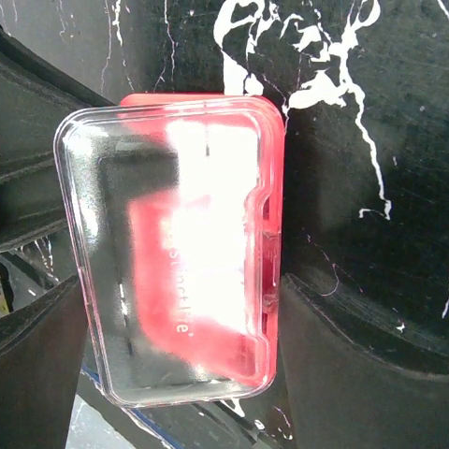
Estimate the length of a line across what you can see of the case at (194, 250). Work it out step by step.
Actual size ≈ 6.6 cm
Opposite edges: (73, 250), (280, 250)
Apparent size = 280 - 73 = 207 px
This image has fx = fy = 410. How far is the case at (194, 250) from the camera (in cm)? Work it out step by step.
Distance = focal length × actual size / apparent size = 410 × 6.6 / 207 = 13.1 cm
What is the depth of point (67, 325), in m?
0.112
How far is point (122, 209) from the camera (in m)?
0.122
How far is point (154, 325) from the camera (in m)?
0.138
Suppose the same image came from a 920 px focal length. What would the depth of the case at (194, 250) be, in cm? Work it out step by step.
Distance = focal length × actual size / apparent size = 920 × 6.6 / 207 = 29.3 cm
